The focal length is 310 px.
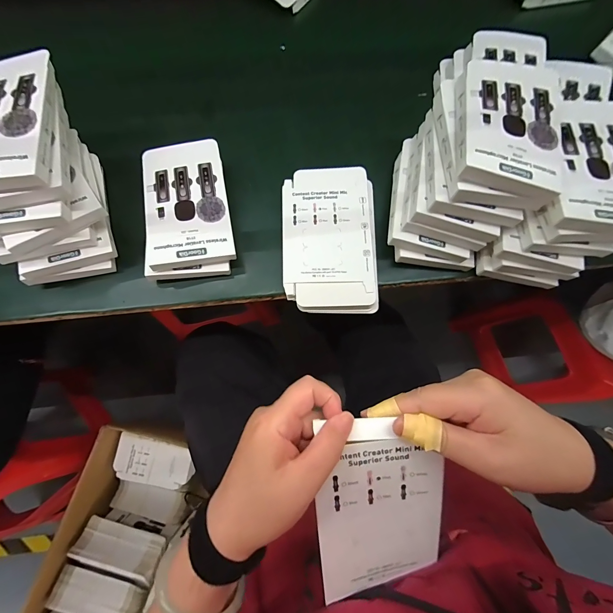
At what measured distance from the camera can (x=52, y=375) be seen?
0.887 m

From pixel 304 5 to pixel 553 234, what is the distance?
1.840 ft

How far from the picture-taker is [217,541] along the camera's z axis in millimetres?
210

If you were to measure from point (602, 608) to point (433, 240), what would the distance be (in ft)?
1.090

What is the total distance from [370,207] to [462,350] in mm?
897

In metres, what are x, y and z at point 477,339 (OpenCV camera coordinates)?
(0.551, 0.107, 0.987)

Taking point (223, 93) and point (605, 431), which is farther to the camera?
point (223, 93)

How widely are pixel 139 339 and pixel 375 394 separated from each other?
2.738 ft

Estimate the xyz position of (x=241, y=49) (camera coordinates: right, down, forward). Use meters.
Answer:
(-0.103, -0.407, 0.486)

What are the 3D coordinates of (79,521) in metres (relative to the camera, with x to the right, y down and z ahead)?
(-0.576, 0.547, 0.779)

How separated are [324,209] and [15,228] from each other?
34.6 cm

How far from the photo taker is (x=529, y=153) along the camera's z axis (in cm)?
30.5

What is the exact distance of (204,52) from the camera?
46.4 cm

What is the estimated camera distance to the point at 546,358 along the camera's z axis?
107.4 cm

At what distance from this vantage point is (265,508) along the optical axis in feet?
0.685

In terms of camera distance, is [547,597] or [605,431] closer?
[547,597]

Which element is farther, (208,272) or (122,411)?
(122,411)

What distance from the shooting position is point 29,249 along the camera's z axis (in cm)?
33.8

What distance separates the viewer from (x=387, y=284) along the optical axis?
0.411 meters

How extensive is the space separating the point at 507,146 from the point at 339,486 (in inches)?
13.82

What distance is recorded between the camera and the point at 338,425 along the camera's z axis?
225 millimetres

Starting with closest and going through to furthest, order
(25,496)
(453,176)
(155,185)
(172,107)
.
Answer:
1. (453,176)
2. (155,185)
3. (172,107)
4. (25,496)

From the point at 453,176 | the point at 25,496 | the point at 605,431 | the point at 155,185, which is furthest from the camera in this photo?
the point at 25,496
